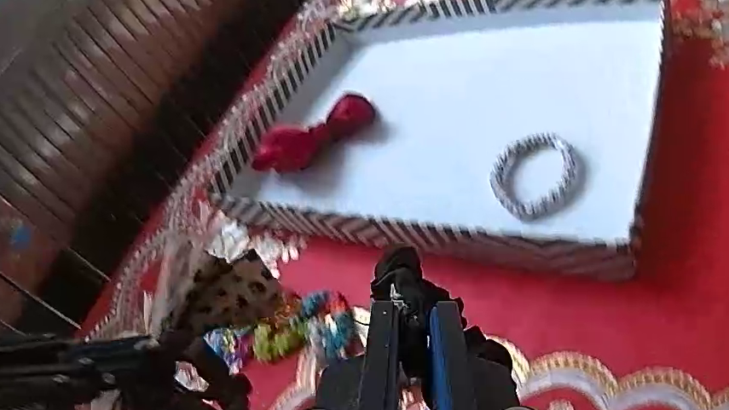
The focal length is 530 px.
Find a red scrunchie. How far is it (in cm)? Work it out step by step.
Position in the image: (286, 147)
Edge pixels: (252, 165), (375, 108)
Apparent size = √((375 - 252)² + (165 - 108)²) = 136 px
Real size ≈ 11.1 cm
Depth = focal length · real size / apparent size = 530 · 11.1 / 136 = 43.3 cm
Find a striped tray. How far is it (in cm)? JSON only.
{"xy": [461, 75], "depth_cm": 41.5}
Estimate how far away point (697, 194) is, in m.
0.255
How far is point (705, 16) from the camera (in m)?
0.334
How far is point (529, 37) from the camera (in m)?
0.407
